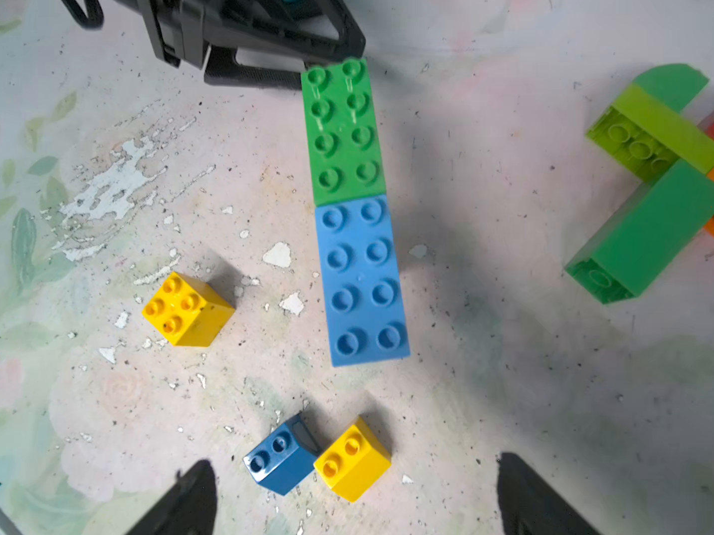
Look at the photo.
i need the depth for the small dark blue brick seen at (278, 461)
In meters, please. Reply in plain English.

I'd say 0.191 m.

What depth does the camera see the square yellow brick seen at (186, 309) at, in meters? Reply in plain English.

It's roughly 0.204 m from the lens.

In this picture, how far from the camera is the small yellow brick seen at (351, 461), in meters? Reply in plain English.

Estimated at 0.188 m.

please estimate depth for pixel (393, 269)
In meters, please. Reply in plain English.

The depth is 0.141 m.

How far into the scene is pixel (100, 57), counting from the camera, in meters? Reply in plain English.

Close to 0.308 m.

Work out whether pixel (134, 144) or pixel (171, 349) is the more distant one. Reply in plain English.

Pixel (134, 144) is the more distant one.

